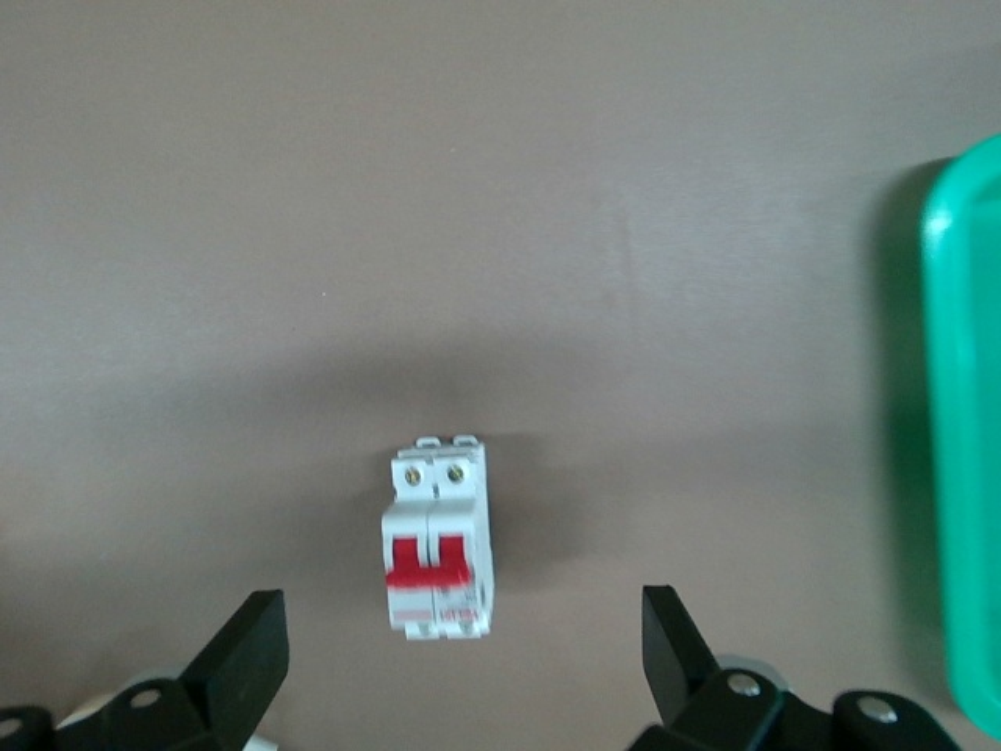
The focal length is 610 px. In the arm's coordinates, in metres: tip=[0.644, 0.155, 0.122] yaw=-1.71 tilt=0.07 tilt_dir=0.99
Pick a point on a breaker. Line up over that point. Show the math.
Breaker: at (435, 523)
Spot straight below the gripper: (493, 490)
Gap right in the picture: about -0.019 m
Gap up in the picture: about -0.001 m
Picture right, in the arm's axes = (cos(yaw), sin(yaw)) = (cos(-1.71), sin(-1.71)) = (-0.139, -0.990)
Picture up, in the arm's axes = (-sin(yaw), cos(yaw)) = (0.990, -0.139)
Move = gap right * picture right + gap up * picture up = -0.019 * (-0.139, -0.990) + (-0.001) * (0.990, -0.139) = (0.002, 0.019) m
Target = tip + move = (0.644, 0.155) + (0.002, 0.019) = (0.646, 0.174) m
Length of the move = sqrt(0.002^2 + 0.019^2) = 0.019 m
Lined up already (within 0.02 m)? 0.019 < 0.02, so yes
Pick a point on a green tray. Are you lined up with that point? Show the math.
Green tray: at (961, 219)
Spot straight below the gripper: (493, 490)
Gap right in the picture: about 0.190 m
Gap up in the picture: about 0.112 m
Picture right, in the arm's axes = (cos(yaw), sin(yaw)) = (cos(-1.71), sin(-1.71)) = (-0.139, -0.990)
Picture up, in the arm's axes = (-sin(yaw), cos(yaw)) = (0.990, -0.139)
Move = gap right * picture right + gap up * picture up = 0.190 * (-0.139, -0.990) + 0.112 * (0.990, -0.139) = (0.084, -0.204) m
Target = tip + move = (0.644, 0.155) + (0.084, -0.204) = (0.728, -0.049) m
Length of the move = sqrt(0.084^2 + (-0.204)^2) = 0.221 m
Lined up (within 0.02 m)? 0.221 >= 0.02, so no
